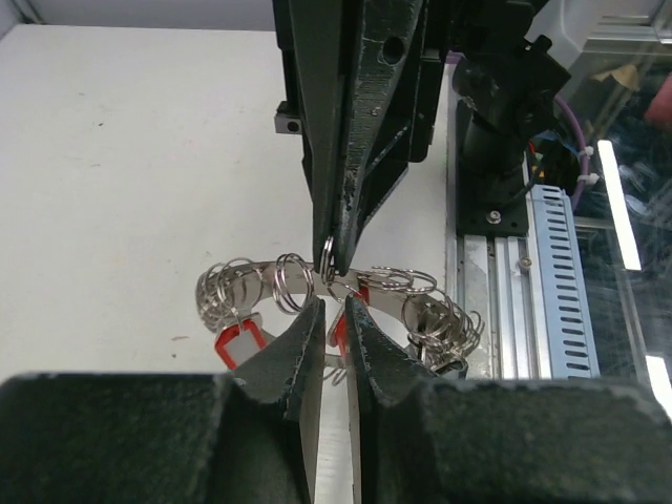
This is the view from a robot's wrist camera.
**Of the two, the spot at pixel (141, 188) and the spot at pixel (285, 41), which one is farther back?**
The spot at pixel (141, 188)

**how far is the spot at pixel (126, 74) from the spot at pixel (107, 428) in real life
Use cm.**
68.0 cm

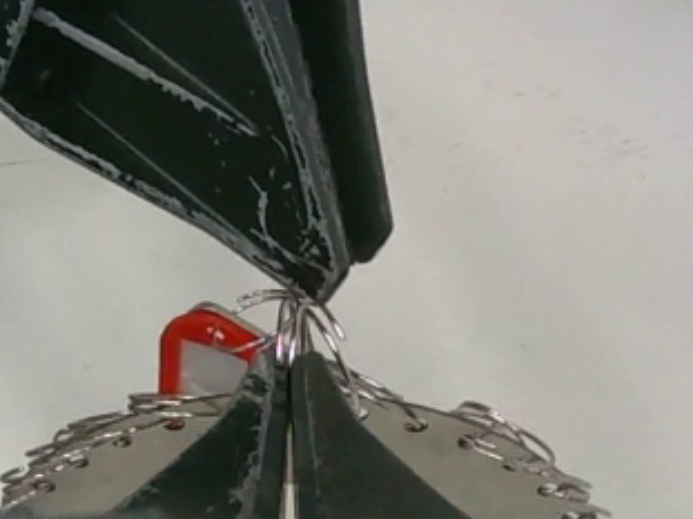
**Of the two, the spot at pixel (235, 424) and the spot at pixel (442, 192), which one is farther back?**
The spot at pixel (442, 192)

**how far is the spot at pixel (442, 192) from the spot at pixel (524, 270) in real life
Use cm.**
8.0 cm

